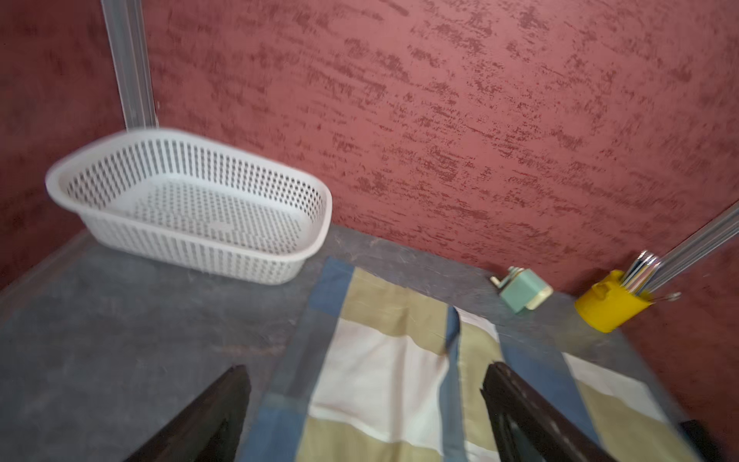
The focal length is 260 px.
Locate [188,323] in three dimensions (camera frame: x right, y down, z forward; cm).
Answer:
(-22.4, 11.1, 32.3)

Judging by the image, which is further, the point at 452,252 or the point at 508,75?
the point at 452,252

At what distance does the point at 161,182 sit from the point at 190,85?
169 millimetres

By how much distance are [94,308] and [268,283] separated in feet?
0.63

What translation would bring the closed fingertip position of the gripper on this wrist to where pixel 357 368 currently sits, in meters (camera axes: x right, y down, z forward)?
(-0.014, 0.129, 0.261)

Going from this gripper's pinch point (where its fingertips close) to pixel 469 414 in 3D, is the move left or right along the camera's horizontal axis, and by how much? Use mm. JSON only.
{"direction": "right", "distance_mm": 143}

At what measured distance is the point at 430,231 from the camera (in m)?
0.63

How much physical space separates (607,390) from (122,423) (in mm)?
732

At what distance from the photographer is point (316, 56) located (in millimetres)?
419

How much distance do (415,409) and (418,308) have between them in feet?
0.51

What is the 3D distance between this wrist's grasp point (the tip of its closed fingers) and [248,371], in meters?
0.28

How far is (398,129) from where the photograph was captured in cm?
48.5

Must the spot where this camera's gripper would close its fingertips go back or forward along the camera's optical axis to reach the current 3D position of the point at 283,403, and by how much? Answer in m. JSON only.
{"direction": "forward", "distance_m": 0.203}

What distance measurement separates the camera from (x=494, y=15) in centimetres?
38.0

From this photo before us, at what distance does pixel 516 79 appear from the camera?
43.0 centimetres

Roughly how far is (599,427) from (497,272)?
0.34 metres

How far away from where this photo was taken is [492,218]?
600 millimetres

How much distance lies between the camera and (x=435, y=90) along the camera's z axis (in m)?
0.44

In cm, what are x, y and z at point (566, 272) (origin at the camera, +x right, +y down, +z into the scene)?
(53.8, 10.9, 69.6)

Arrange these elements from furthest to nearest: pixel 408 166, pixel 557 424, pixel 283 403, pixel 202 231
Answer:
pixel 408 166 → pixel 202 231 → pixel 283 403 → pixel 557 424

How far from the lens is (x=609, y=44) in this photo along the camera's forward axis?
0.40 meters

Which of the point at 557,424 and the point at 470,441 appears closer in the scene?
the point at 557,424

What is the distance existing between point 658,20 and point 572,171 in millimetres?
230

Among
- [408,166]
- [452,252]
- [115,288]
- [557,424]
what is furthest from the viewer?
[452,252]

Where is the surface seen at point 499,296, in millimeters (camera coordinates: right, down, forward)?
(290, 139, 569)

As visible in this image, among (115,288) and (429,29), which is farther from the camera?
(429,29)

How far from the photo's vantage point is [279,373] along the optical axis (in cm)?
31.8
